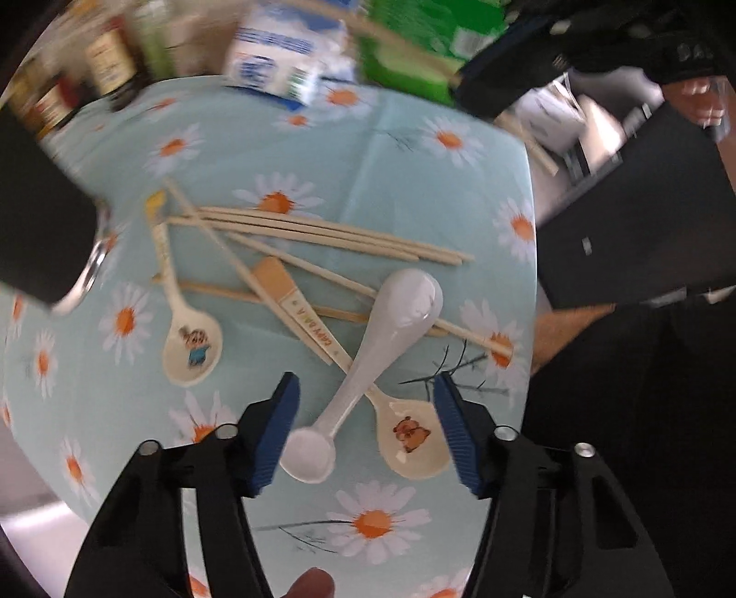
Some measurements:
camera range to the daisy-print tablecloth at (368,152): 20.1 cm
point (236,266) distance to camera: 16.7 cm
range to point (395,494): 14.6 cm
